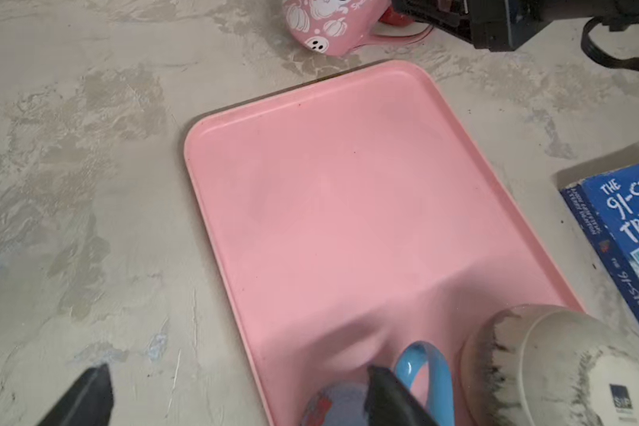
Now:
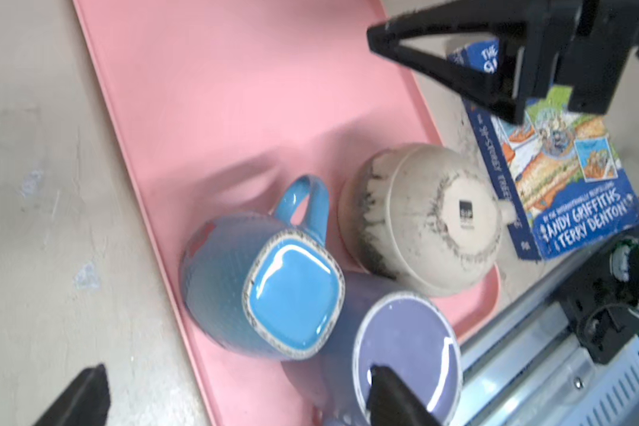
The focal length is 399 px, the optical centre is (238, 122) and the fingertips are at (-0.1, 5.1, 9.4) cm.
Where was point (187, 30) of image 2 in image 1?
[287, 189]
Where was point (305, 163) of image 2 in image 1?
[416, 323]
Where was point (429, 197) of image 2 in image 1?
[570, 380]
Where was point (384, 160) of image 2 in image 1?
[506, 327]
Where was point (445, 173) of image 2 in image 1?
[585, 350]
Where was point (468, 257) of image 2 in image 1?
out of view
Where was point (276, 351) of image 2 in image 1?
out of view
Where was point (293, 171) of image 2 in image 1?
[404, 332]
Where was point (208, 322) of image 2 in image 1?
out of view
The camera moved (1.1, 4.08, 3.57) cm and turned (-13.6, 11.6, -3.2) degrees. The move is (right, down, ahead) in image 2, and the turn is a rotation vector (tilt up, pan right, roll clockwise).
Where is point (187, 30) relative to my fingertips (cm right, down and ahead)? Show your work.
Same point in image 1: (287, 189)
Lens distortion: small, but non-square pixels can throw off triangulation
Depth ≈ 32.5 cm
Right of the camera ≈ -4.1 cm
Down from the camera ≈ -7.0 cm
Offset = (right, down, depth) − fingertips = (-4.1, -7.0, 32.5) − (-0.1, 5.1, 9.4) = (-4.0, -12.1, 23.1) cm
If I closed now, would that point be between the fingertips? no
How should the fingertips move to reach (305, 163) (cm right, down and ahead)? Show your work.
Same point in image 1: (416, 323)
Lens distortion: small, but non-square pixels can throw off triangulation
Depth ≈ 32.8 cm
Right of the camera ≈ 5.5 cm
Down from the camera ≈ 3.1 cm
Offset = (right, down, depth) − fingertips = (5.5, 3.1, 32.8) − (-0.1, 5.1, 9.4) = (5.6, -2.0, 23.4) cm
If I closed now, would that point be between the fingertips? no
